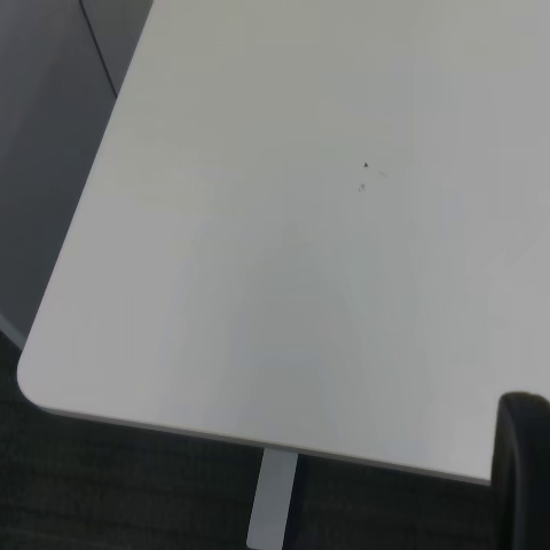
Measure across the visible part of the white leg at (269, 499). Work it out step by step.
Physical span ~ 5.5 cm
Opposite edges: (255, 497), (289, 503)
Apparent span = sqrt((289 - 255)**2 + (503 - 497)**2) = 35 px
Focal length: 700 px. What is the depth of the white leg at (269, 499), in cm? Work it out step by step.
Distance = focal length * physical span / apparent span = 700 * 5.5 / 35 = 110.0 cm
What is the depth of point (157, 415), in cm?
48.6
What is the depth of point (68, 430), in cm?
120.9
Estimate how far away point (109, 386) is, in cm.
49.7
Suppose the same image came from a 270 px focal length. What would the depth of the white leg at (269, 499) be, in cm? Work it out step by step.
Distance = focal length * physical span / apparent span = 270 * 5.5 / 35 = 42.4 cm
